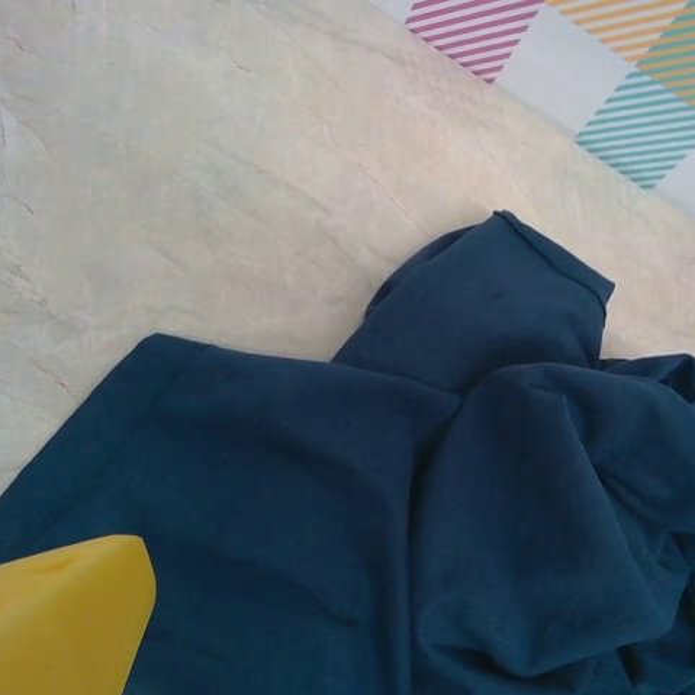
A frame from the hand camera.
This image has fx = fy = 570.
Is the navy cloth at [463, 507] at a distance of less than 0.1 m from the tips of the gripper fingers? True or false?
False.
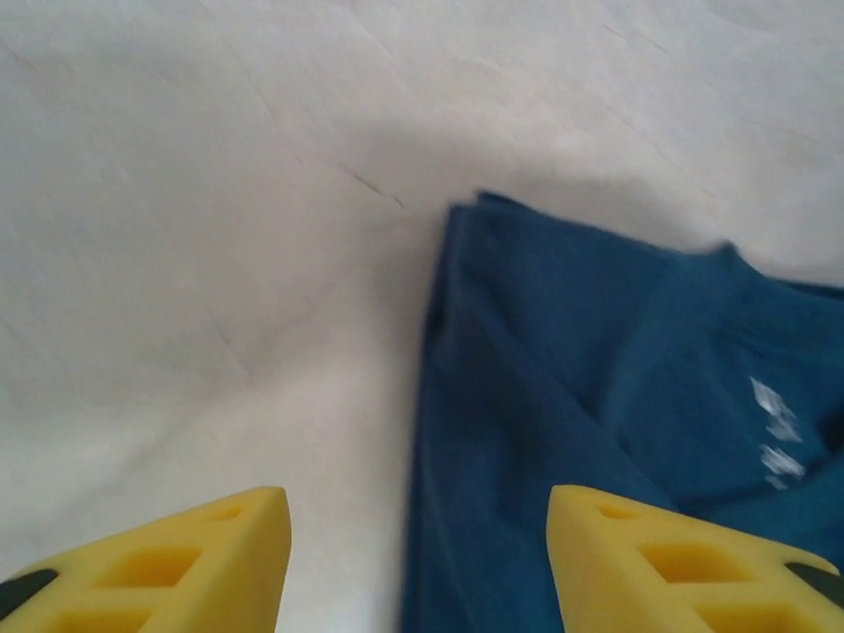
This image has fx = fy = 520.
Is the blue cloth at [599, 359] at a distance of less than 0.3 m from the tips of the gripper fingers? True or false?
True.
